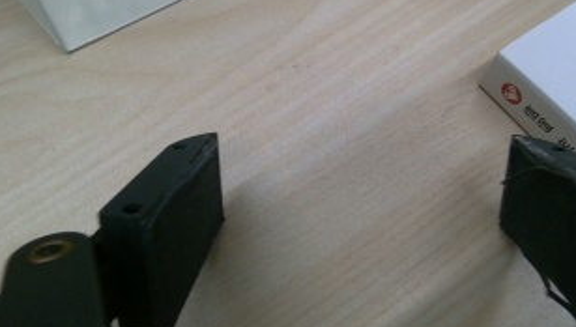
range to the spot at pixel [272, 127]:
0.12 m
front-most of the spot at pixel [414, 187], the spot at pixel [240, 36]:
the spot at pixel [414, 187]
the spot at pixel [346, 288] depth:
0.10 m
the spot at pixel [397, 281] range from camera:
0.10 m
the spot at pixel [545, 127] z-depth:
0.10 m
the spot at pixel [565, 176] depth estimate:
0.07 m
